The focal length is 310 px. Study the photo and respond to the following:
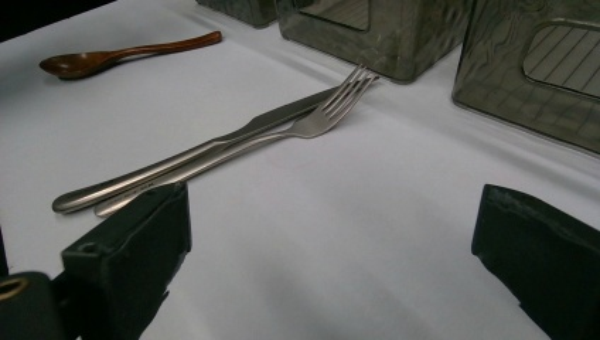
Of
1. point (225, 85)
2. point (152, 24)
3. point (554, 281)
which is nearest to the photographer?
point (554, 281)

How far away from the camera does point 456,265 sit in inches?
5.28

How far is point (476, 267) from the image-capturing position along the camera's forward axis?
0.433ft

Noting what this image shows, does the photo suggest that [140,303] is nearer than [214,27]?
Yes

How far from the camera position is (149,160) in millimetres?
216

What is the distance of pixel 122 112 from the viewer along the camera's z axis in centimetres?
26.3

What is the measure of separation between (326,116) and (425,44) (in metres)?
0.09

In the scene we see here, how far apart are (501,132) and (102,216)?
0.795 ft

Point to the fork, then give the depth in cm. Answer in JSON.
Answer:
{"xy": [312, 123], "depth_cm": 20.6}

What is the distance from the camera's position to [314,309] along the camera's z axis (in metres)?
0.13

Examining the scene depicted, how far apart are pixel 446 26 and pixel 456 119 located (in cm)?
7.6

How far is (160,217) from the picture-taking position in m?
0.07

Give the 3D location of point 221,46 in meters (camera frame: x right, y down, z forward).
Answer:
(-0.079, -0.126, 0.312)

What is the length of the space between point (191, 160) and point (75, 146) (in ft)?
0.38

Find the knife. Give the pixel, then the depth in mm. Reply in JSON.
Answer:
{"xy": [212, 149], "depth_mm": 203}

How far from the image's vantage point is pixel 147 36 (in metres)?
0.36

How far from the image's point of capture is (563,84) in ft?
0.61

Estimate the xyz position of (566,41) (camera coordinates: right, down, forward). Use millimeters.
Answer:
(183, -88, 210)

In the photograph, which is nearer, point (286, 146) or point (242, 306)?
point (242, 306)
